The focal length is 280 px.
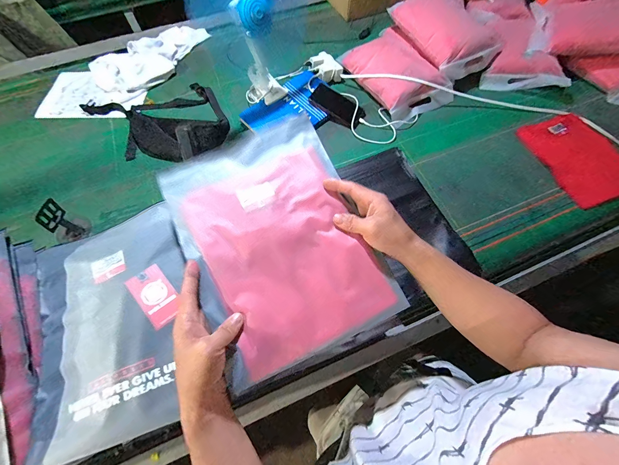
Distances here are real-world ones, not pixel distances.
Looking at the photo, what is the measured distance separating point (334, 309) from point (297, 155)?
0.241 metres

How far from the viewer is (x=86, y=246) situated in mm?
452

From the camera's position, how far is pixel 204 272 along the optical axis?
367 millimetres

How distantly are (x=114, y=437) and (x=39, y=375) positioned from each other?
160 mm

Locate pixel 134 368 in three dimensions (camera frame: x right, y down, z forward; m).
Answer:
(-0.233, 0.180, 0.368)

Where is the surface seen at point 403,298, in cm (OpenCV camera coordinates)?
(13.3, 9.4, 39.1)

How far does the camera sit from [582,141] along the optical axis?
2.688 ft

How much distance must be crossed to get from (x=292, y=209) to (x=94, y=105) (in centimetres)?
85.8

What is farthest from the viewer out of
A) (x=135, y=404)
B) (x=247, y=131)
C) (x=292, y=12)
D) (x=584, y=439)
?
(x=292, y=12)

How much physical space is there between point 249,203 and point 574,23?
145.8 cm

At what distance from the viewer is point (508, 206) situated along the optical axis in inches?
28.19

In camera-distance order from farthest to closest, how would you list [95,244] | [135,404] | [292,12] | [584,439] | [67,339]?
[292,12] > [95,244] > [67,339] > [135,404] > [584,439]

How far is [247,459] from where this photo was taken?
324 millimetres

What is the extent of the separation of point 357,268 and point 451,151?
0.562m

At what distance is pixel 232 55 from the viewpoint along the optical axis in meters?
0.968

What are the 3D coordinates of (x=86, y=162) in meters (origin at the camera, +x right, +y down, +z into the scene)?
(-0.627, -0.196, 0.778)

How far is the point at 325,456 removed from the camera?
1.808 ft

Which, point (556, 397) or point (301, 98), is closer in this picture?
point (556, 397)

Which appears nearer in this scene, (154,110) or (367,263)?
(367,263)

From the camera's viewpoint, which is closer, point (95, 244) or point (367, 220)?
point (367, 220)

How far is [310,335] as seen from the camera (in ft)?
1.199

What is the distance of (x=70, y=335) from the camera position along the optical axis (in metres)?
0.402

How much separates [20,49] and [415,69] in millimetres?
1649
